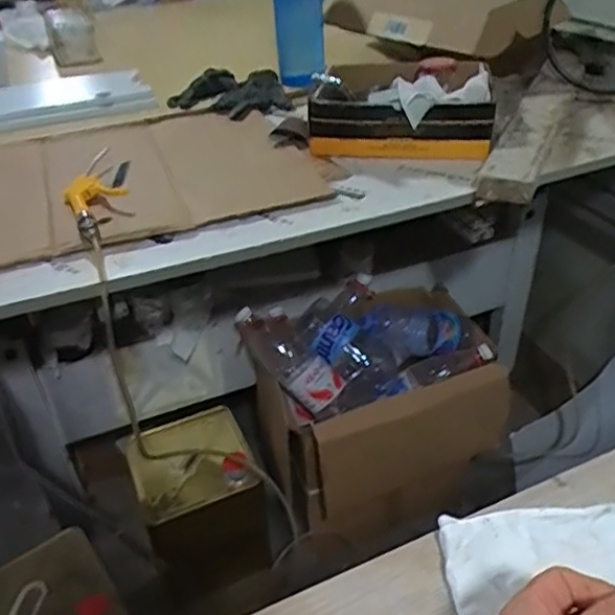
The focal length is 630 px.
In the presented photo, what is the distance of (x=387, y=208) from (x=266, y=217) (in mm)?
185

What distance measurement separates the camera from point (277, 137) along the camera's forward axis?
111.4 cm

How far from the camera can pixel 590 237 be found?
1.447m

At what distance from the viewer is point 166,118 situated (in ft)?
4.290

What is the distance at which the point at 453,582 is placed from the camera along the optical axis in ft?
1.354

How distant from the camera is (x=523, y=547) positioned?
427 millimetres

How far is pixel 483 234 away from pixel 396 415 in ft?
1.242

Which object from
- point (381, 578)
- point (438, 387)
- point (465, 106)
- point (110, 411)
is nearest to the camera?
point (381, 578)

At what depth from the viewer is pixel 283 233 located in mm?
903

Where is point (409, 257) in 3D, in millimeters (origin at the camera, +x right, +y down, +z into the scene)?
(234, -114, 1438)

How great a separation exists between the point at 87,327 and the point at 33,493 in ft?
2.152

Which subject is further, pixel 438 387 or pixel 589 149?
pixel 438 387

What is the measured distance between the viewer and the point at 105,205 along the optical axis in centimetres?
92.2

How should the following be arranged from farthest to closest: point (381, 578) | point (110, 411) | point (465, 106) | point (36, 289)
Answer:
point (110, 411)
point (465, 106)
point (36, 289)
point (381, 578)

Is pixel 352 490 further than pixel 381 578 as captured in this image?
Yes

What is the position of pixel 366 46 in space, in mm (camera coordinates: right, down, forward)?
(154, -681, 1635)

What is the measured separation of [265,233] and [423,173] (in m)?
0.305

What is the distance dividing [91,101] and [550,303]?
1.198 meters

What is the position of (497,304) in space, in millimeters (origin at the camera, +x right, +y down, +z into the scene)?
(507, -7, 1674)

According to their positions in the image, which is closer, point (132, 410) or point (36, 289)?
point (36, 289)

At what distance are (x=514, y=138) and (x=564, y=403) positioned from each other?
877 mm

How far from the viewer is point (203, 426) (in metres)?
1.471

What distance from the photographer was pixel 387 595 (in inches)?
16.59
